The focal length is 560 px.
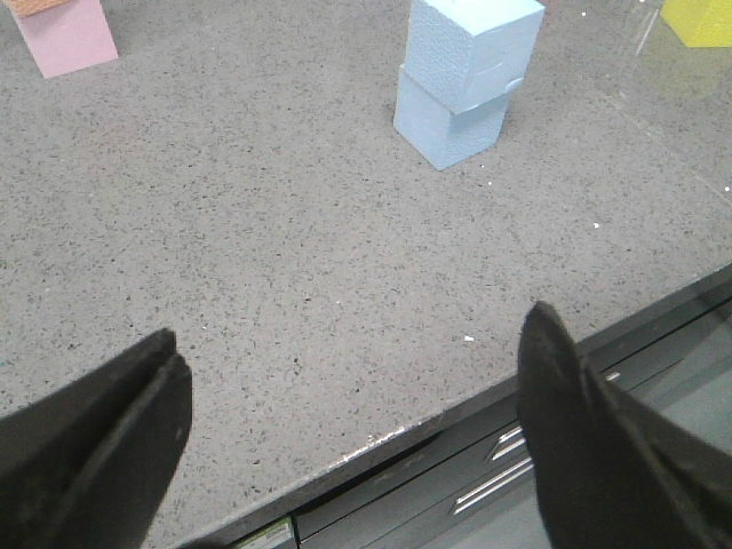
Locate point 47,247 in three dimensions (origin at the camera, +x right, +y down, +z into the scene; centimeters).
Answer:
(-20.7, -0.1, 36.7)

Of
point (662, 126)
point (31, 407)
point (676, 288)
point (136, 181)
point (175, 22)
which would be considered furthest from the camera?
point (175, 22)

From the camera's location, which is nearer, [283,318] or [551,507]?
[551,507]

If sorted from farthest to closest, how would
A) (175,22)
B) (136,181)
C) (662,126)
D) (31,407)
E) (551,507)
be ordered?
(175,22), (662,126), (136,181), (551,507), (31,407)

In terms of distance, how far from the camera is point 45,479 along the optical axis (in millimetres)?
68

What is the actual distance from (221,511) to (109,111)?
324mm

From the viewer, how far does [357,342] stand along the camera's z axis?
336 millimetres

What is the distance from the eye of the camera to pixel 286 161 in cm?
42.6

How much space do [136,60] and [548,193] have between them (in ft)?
1.201

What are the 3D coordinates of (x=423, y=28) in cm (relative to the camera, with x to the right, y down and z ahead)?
(3.7, -14.2, 36.3)

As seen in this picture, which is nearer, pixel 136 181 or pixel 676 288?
pixel 676 288

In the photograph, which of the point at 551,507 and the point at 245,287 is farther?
the point at 245,287

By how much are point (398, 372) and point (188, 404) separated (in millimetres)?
228

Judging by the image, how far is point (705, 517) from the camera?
0.067 metres

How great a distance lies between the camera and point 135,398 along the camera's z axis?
89mm

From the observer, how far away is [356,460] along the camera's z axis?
0.300m

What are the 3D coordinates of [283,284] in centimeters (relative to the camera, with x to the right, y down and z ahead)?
(-5.4, 2.2, 35.8)

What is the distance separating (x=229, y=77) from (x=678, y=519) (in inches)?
18.94

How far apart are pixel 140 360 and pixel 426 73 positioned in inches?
13.11

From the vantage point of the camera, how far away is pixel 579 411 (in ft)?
0.304

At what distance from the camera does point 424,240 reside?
0.386 metres

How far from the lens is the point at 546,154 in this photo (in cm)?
44.5

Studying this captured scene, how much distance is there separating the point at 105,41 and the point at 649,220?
1.498ft
